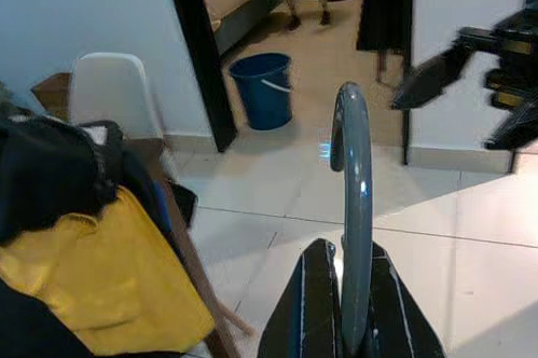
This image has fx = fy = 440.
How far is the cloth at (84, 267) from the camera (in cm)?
44.9
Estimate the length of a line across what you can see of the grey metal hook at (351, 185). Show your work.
Physical size ~ 5.0 cm
Opposite edges: (347, 82), (358, 347)
Size in the image = sqrt((358 - 347)**2 + (347 - 82)**2) = 265 px
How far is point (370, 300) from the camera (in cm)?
7.7
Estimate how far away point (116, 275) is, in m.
0.436
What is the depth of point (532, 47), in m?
0.229
